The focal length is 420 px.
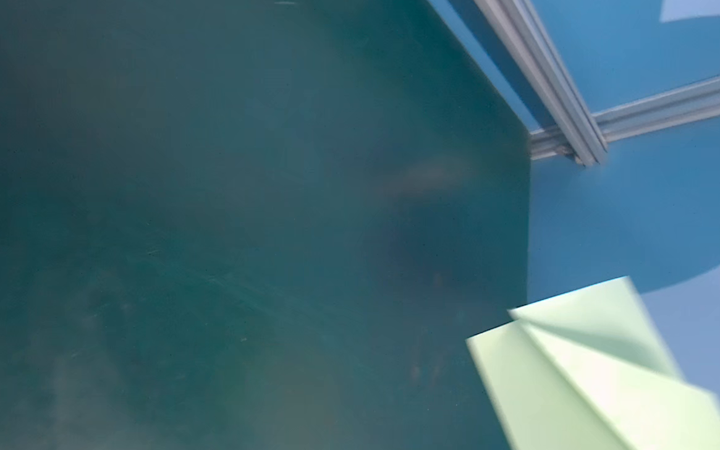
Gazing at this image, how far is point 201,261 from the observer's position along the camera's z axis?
0.814 feet

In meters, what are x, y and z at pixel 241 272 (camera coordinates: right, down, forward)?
(-0.082, 0.031, 0.272)

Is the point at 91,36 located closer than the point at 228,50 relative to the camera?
Yes

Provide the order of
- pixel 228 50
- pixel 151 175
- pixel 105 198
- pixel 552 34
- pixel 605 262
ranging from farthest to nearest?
pixel 605 262 > pixel 552 34 > pixel 228 50 > pixel 151 175 > pixel 105 198

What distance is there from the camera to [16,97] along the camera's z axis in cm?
18.2

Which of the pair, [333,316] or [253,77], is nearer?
[253,77]

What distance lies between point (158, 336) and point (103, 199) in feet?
0.253

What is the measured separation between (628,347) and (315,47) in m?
0.291

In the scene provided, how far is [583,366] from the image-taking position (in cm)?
23.7

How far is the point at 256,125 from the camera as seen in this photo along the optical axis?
296 millimetres

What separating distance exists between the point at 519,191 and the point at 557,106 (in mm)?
143

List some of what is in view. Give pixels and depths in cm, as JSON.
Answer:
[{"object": "plane", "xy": [643, 436], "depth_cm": 23.2}]

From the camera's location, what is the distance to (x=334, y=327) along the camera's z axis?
338 mm

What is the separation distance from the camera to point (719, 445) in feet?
0.783

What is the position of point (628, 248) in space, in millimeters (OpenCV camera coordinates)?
(375, 37, 659)

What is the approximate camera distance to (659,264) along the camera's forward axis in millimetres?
634

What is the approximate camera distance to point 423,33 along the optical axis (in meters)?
0.498

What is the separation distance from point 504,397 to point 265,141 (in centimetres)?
22.4
